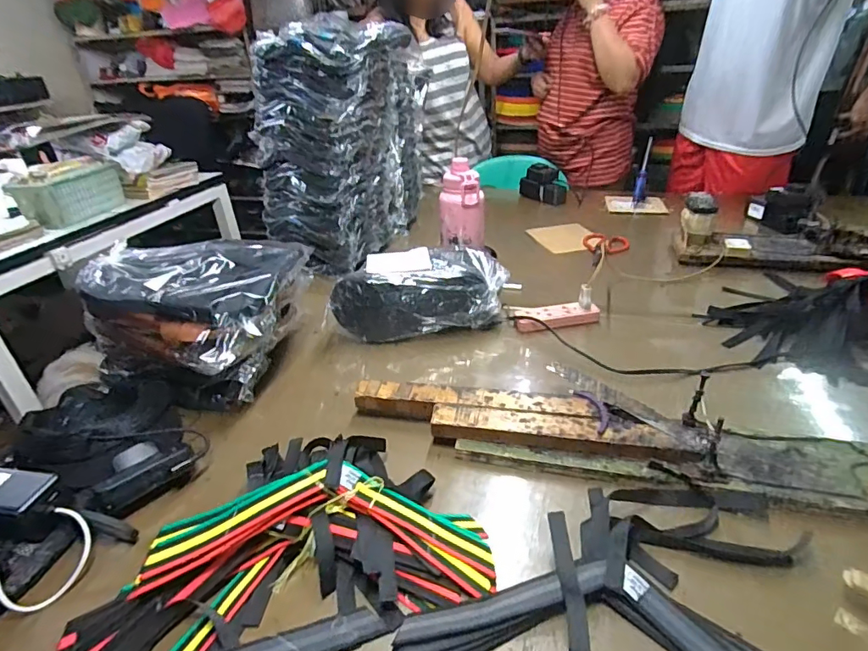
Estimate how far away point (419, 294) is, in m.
0.80
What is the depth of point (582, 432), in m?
0.58
